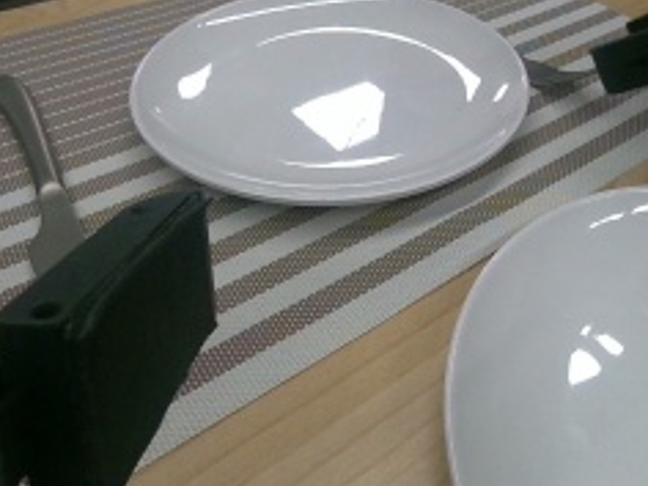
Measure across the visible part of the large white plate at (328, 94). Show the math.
Physical size ≈ 19.2 cm
Edges: (133, 96), (525, 96)
Apparent size = 525 - 133 = 392 px
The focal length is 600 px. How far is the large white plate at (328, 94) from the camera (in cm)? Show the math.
Distance from the camera = focal length * physical size / apparent size = 600 * 19.2 / 392 = 29.4 cm
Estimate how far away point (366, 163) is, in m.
0.28
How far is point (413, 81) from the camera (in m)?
0.33
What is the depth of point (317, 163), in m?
0.27
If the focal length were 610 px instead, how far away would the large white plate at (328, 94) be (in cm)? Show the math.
Distance from the camera = focal length * physical size / apparent size = 610 * 19.2 / 392 = 29.9 cm
